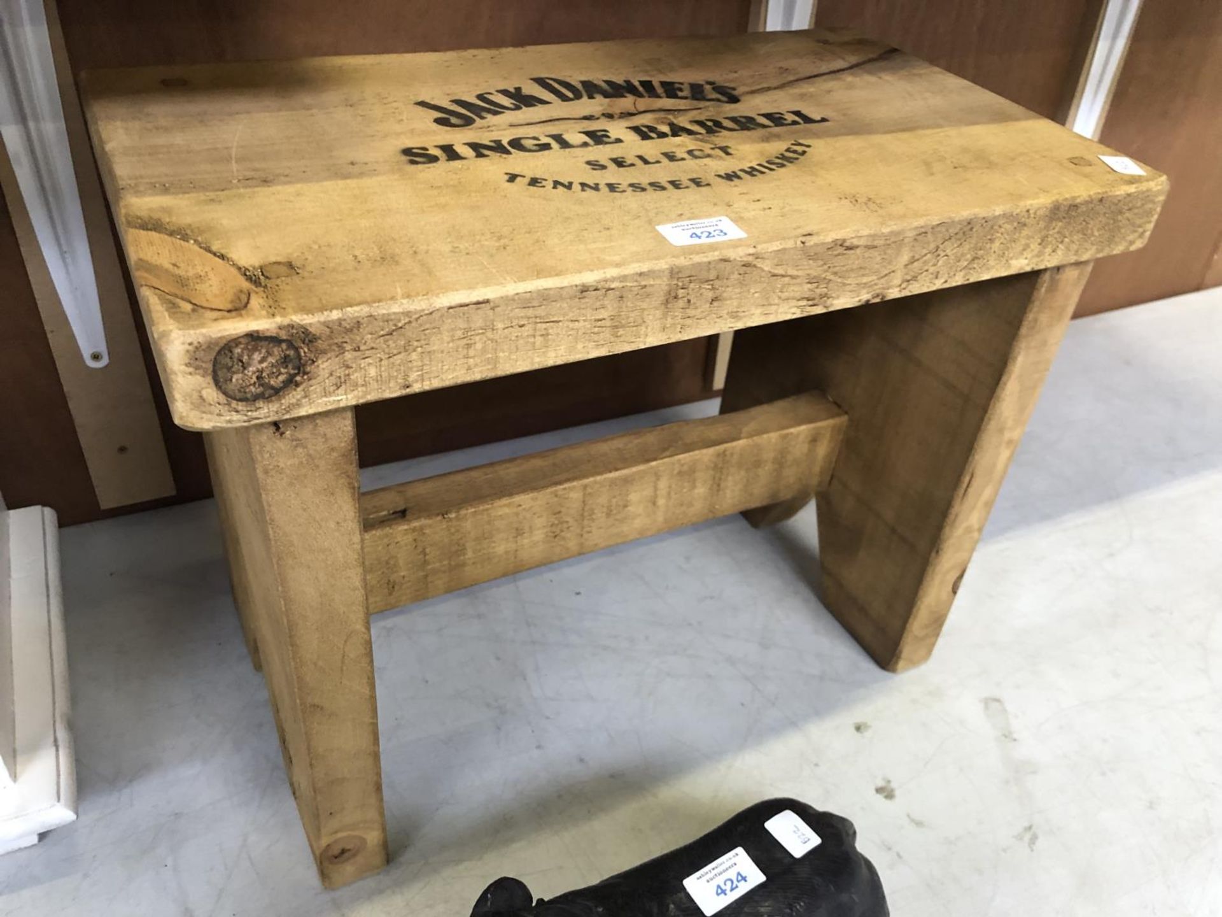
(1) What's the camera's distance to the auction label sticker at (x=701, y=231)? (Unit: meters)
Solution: 0.564
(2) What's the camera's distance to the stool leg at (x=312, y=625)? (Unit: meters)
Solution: 0.580
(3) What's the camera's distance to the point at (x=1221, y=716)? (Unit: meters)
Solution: 0.822
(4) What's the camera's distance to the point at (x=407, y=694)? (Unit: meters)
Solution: 0.794
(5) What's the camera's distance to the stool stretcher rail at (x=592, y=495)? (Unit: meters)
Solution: 0.732
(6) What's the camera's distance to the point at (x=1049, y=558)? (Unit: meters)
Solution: 0.938
